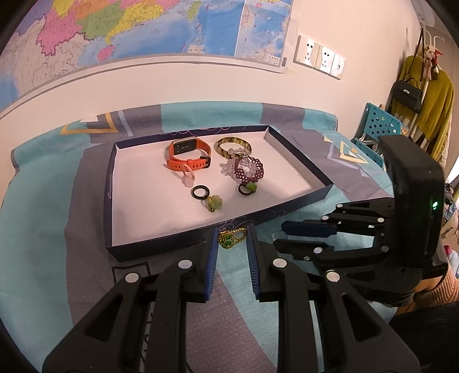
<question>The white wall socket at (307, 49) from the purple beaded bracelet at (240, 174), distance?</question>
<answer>Approximately 43.2 centimetres.</answer>
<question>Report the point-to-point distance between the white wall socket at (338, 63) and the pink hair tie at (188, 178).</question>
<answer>Approximately 62.1 centimetres.</answer>
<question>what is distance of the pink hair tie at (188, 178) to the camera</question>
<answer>Approximately 22.5 centimetres.</answer>
